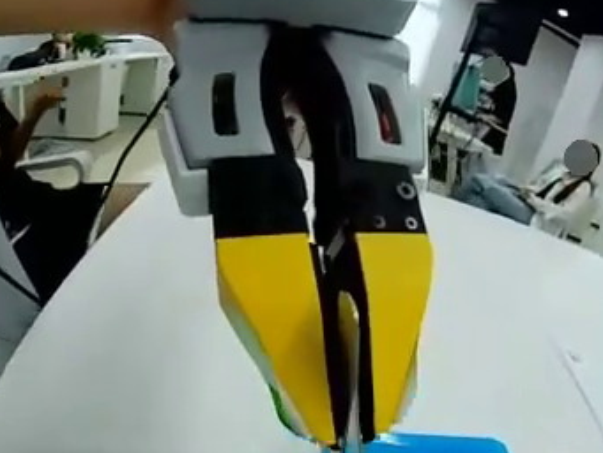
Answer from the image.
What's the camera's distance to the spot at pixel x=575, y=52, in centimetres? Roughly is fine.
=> 344
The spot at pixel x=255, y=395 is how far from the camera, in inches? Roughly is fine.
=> 10
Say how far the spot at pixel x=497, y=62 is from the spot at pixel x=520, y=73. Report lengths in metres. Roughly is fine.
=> 2.73
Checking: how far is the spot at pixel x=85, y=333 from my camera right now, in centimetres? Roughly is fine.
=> 26
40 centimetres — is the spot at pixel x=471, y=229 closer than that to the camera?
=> no
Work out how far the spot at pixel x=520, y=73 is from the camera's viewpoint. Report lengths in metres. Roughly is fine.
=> 3.73
